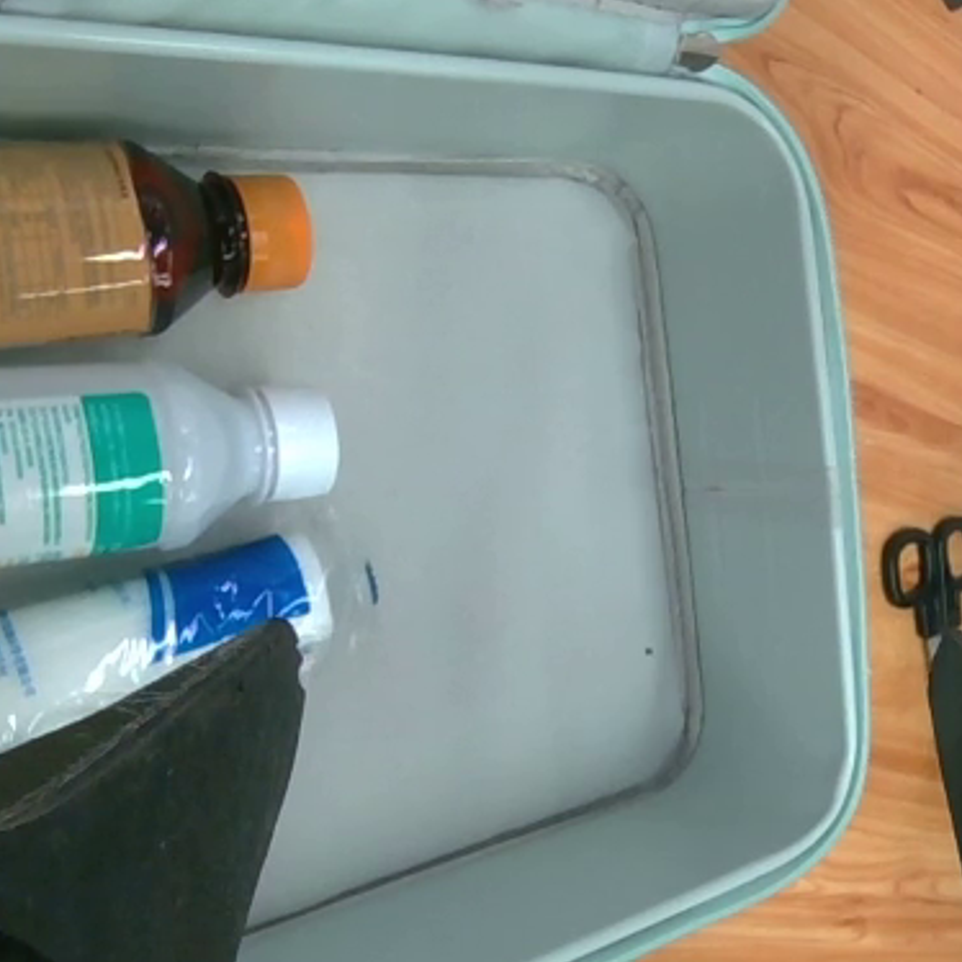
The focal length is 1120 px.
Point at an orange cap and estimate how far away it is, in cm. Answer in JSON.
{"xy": [273, 209], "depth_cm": 26.4}
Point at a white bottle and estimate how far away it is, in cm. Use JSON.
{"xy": [32, 461], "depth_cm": 22.8}
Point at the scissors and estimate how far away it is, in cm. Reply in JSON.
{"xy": [927, 590], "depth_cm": 46.8}
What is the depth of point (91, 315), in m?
0.241
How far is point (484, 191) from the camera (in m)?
0.337
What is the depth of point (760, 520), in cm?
34.9
